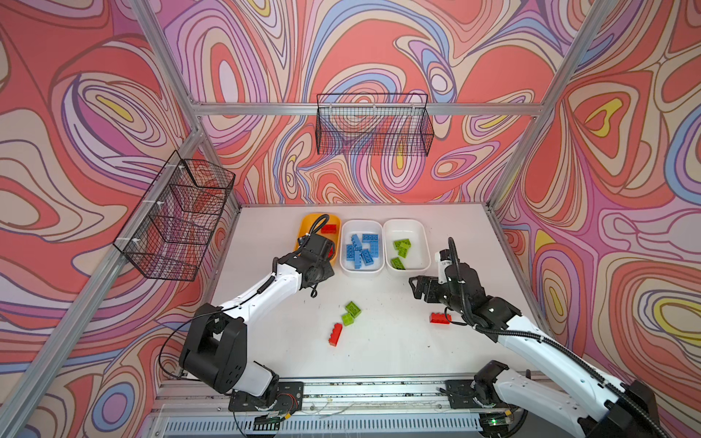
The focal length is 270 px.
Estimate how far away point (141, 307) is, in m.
0.711
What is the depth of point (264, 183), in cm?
119.6
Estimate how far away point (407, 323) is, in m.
0.888
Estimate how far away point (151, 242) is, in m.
0.710
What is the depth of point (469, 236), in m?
1.140
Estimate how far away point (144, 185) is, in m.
0.712
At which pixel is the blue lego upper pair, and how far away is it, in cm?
(356, 242), 107.8 cm
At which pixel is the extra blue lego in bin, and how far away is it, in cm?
(375, 245), 107.8 cm
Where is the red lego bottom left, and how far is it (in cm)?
(335, 333), 83.8 cm
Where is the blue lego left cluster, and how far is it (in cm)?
(350, 249), 105.0 cm
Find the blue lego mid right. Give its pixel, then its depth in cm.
(366, 238), 108.8 cm
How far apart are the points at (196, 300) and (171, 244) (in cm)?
29.0
